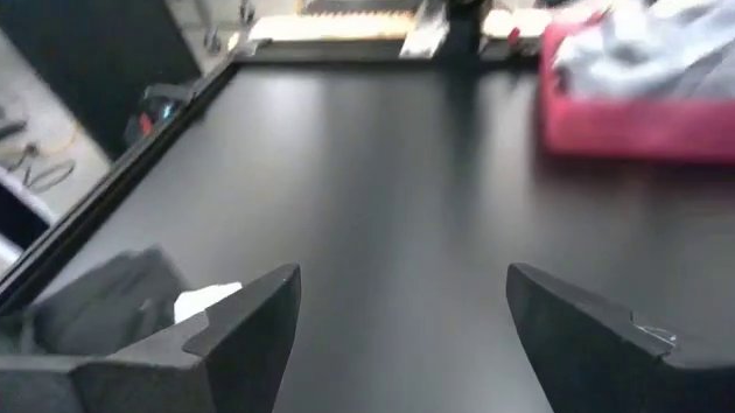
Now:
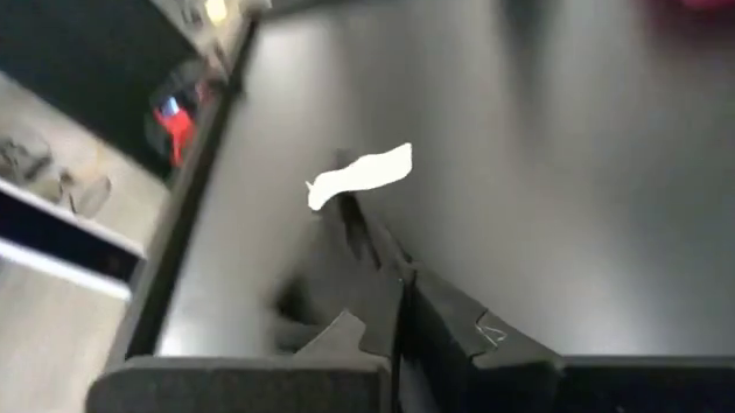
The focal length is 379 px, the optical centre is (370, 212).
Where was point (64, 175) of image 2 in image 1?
[32, 146]
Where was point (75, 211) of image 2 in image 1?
[26, 184]
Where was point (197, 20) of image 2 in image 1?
[216, 49]
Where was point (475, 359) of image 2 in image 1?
on the gripper
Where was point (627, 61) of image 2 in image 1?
[488, 182]
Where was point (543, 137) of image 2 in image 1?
[406, 221]
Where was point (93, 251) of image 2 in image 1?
[22, 226]
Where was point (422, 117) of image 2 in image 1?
[327, 181]
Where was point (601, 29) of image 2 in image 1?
[481, 154]
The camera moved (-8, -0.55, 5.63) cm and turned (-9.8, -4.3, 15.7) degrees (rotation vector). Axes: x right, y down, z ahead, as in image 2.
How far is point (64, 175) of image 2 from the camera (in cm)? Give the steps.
Match in image 1: (32, 146)
Lens distortion: small
Corrected for the turn = (32, 146) rotated by (9.8, 4.3, -15.7) degrees = (59, 172)
Shift in x = 59 - 64 = -5 px, too small to triangulate
Depth by eye ≈ 220.2 cm
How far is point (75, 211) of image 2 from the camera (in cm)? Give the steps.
Match in image 1: (26, 184)
Lens distortion: small
Corrected for the turn = (26, 184) rotated by (9.8, 4.3, -15.7) degrees = (69, 209)
Shift in x = 69 - 75 = -6 px, too small to triangulate
Depth by eye ≈ 200.9 cm
